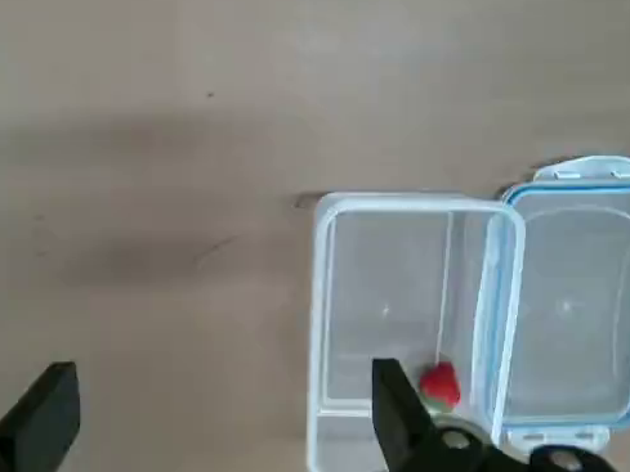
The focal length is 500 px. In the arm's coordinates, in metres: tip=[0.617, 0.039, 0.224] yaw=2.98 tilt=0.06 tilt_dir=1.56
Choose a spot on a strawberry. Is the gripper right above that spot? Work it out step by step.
Strawberry: at (439, 389)
Going straight down, the gripper lands at: (243, 210)
Error right in the picture ≈ 0.149 m
Error up in the picture ≈ -0.139 m
Picture right, in the arm's axes = (cos(yaw), sin(yaw)) = (cos(2.98), sin(2.98)) = (-0.987, 0.161)
Picture up, in the arm's axes = (-sin(yaw), cos(yaw)) = (-0.161, -0.987)
Move = error right × picture right + error up × picture up = 0.149 × (-0.987, 0.161) + (-0.139) × (-0.161, -0.987) = (-0.125, 0.161) m
New position = tip + move = (0.617, 0.039) + (-0.125, 0.161) = (0.492, 0.200) m
Length of the move = √((-0.125)² + 0.161²) = 0.204 m
Lined up (within 0.02 m)? 0.204 ≥ 0.02, so no
